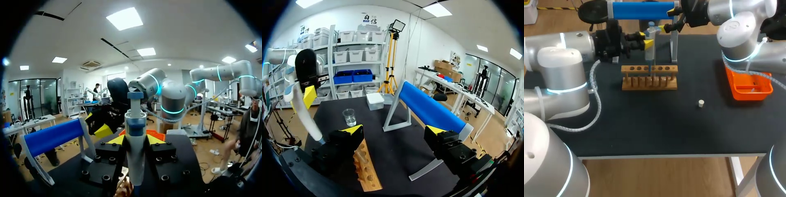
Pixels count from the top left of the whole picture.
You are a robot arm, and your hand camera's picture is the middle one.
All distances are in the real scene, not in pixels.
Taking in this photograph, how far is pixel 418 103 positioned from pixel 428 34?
3.23 metres

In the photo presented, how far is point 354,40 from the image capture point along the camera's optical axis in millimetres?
1394

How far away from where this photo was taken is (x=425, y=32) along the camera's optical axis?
7.402 feet

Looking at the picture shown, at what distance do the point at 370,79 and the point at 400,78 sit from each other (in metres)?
1.21

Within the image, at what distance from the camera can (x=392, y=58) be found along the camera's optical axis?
220.3 cm

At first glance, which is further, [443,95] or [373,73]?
[373,73]

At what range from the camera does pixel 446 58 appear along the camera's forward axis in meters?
3.11

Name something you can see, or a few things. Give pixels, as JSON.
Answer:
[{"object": "beaker", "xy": [349, 117]}]

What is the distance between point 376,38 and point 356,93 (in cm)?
126.3

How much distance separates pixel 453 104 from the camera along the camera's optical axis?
233.8 centimetres

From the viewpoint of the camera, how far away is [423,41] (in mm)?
2409

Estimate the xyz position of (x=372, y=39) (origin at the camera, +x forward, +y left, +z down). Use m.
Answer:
(1.445, 0.449, -1.149)

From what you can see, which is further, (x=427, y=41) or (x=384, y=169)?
(x=427, y=41)

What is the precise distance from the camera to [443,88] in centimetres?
288.8

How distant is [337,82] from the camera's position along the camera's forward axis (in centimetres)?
147.7

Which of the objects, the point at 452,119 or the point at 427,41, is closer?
the point at 452,119

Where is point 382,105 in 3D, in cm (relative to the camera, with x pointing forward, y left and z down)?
(59.7, 8.8, 6.5)

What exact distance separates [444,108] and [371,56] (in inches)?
66.35
